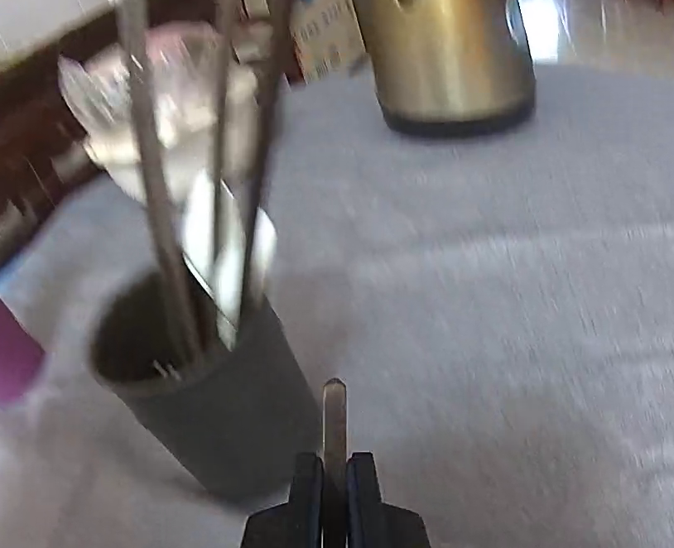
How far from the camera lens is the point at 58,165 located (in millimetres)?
579

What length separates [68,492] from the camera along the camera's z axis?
245 mm

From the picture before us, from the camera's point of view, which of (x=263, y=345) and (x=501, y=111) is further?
(x=501, y=111)

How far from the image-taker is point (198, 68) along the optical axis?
1.316 ft

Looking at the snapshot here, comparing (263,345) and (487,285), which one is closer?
(263,345)

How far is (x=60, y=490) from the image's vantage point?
247 mm

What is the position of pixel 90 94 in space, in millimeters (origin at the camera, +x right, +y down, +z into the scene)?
(-210, -161, 386)

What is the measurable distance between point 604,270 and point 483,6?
230 mm

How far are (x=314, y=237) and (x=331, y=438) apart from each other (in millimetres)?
261

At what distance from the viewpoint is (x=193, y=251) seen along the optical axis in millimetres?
195

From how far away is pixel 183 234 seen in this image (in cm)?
20.5

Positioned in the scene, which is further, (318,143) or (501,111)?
(318,143)

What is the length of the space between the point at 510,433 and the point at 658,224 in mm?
191

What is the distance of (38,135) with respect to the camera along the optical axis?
54.4 cm

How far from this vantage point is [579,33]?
2406mm

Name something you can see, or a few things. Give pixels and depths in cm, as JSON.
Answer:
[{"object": "bronze metal kettle", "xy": [445, 31], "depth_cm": 37.0}, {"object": "holder", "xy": [213, 403], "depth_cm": 16.3}]

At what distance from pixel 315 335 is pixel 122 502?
0.145 m

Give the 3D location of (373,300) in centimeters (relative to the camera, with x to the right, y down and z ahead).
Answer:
(2.2, 1.6, 30.4)
